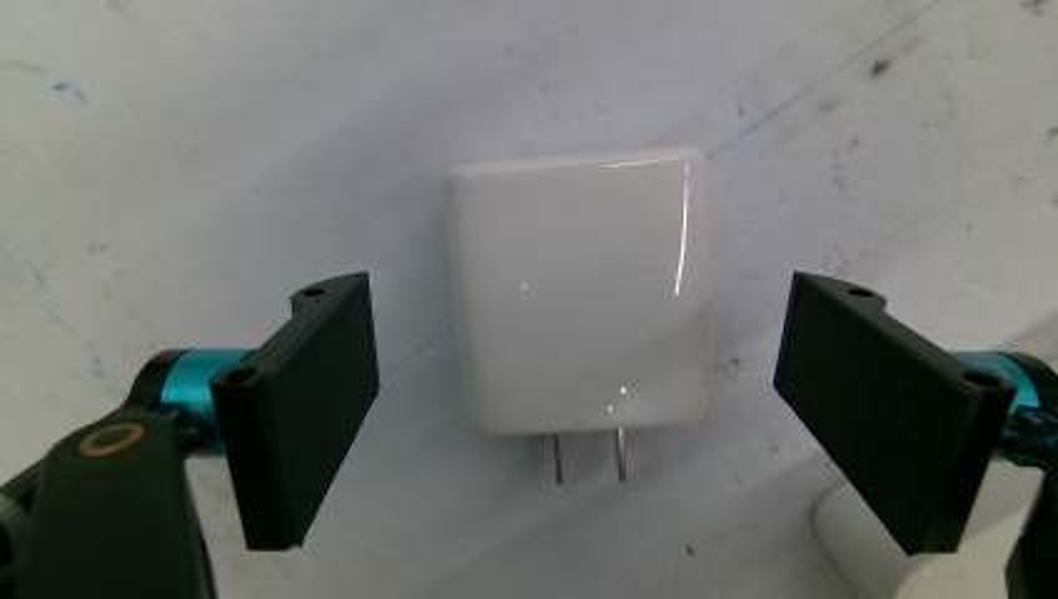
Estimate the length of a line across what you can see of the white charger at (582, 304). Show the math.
Real size ≈ 4.6 cm
Endpoints: (572, 157), (591, 429)
Apparent size = √((591 - 572)² + (429 - 157)²) = 273 px
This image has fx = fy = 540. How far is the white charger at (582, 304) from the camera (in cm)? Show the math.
Distance from the camera = focal length × real size / apparent size = 540 × 4.6 / 273 = 9.1 cm
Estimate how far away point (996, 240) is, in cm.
11.5
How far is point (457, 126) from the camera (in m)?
0.116
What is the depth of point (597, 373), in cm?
9.2
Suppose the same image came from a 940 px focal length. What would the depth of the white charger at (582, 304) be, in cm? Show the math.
Distance from the camera = focal length × real size / apparent size = 940 × 4.6 / 273 = 15.8 cm
